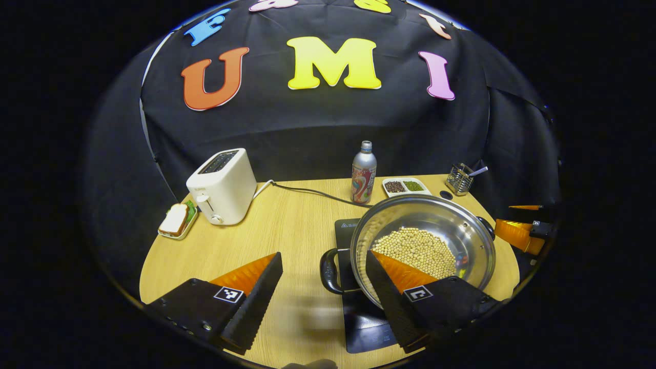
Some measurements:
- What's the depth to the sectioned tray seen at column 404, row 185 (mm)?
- About 474 millimeters from the camera.
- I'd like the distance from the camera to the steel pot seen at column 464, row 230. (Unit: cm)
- About 22.5 centimeters from the camera.
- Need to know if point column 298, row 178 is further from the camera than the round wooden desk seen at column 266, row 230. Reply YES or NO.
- YES
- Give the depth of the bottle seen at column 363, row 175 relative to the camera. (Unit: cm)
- 38.2 centimeters.
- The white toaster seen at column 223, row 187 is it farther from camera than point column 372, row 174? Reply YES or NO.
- NO
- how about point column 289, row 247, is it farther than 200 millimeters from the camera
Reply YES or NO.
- YES
